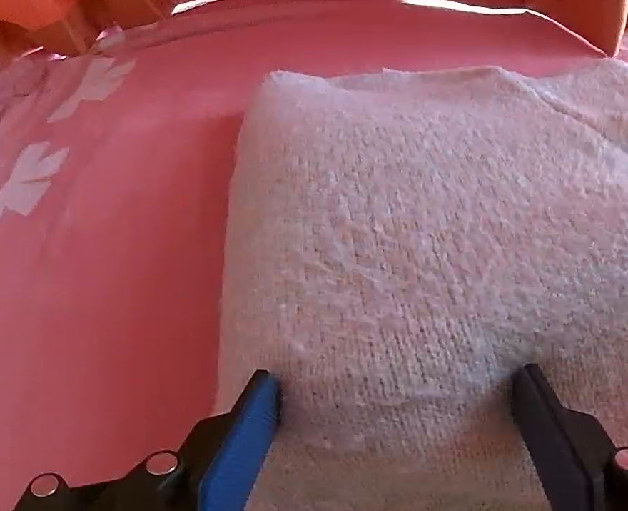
[request] Range to the pink towel at (110, 296)?
[reply] about 0.233 m
[request] Please determine how far apart the pink towel at (110, 296) and the white knitted garment at (453, 253) are.
[reply] about 0.191 m
[request] How far into the scene is the white knitted garment at (453, 253), counting from the camera?
[reply] about 0.132 m
[request] Which is the closer of the two, the point at (229, 351) or the point at (231, 143)?
[reply] the point at (229, 351)
[request] I'm trying to tell which is farther from the camera, the point at (102, 281) or the point at (562, 288).
[reply] the point at (102, 281)
[request] Depth to the point at (116, 154), please.
[reply] about 0.313 m
[request] Which has more distance from the camera: the point at (168, 352) or the point at (449, 490)?
[reply] the point at (168, 352)
